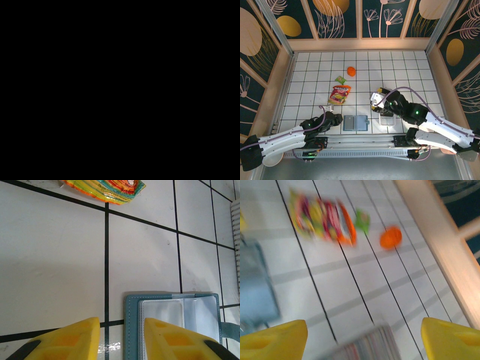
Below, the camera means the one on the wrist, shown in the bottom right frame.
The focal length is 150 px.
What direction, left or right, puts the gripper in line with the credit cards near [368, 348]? right
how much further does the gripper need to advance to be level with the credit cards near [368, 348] About 10.6 cm.
